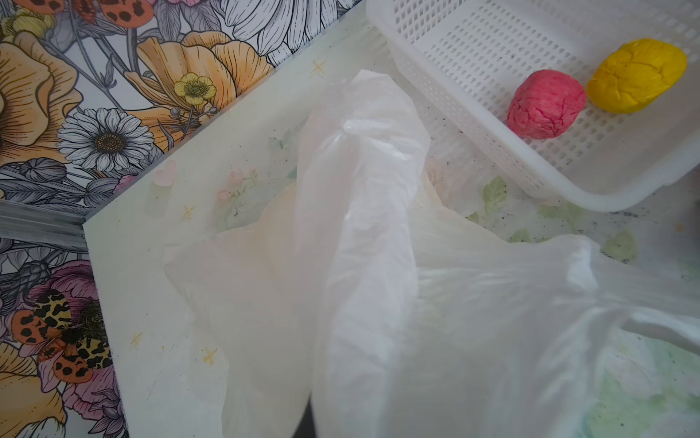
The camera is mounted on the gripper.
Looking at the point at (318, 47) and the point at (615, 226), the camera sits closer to the point at (615, 226).
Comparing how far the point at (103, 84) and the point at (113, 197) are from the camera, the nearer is the point at (103, 84).
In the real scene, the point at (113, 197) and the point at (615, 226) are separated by 809 mm, point to point.
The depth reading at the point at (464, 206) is 329 mm.
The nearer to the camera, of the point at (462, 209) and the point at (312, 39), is the point at (462, 209).
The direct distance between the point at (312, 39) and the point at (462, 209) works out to 404 mm.
